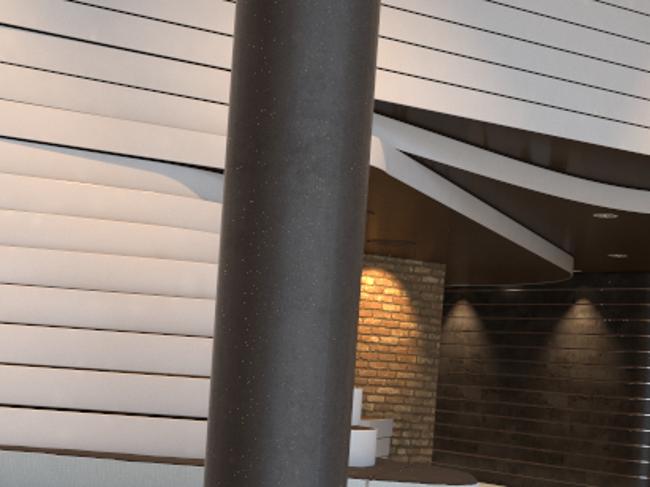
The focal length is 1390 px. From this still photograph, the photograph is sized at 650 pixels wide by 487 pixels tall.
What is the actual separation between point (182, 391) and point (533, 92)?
367cm

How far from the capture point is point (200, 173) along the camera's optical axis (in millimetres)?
7392

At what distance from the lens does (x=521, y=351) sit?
17.6m

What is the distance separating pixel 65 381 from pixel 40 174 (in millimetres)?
1261

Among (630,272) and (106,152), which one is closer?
(106,152)

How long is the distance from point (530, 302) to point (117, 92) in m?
11.2

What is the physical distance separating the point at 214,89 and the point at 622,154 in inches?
127

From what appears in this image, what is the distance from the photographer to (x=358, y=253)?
3589 millimetres

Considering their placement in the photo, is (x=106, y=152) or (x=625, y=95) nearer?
(x=106, y=152)

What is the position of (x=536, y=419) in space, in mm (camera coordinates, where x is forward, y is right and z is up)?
(17304, 2638, -2195)

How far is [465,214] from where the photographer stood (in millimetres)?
10314

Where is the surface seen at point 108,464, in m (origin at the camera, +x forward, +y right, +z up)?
(5.63, -0.89, -0.90)

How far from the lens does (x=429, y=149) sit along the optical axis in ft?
29.4

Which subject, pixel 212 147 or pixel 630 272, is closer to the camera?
pixel 212 147

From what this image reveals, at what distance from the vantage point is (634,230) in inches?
478

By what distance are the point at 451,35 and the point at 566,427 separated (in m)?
9.36

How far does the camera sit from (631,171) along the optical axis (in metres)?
10.1

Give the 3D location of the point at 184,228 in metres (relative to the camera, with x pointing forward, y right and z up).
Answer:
(7.10, -0.71, 0.07)

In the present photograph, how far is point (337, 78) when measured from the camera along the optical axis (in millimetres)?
3536

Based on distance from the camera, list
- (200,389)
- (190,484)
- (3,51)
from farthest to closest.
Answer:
(3,51)
(200,389)
(190,484)

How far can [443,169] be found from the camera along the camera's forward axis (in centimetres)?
941

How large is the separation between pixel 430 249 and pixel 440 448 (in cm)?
616

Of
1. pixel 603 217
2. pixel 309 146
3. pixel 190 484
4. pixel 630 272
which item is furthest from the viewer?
pixel 630 272
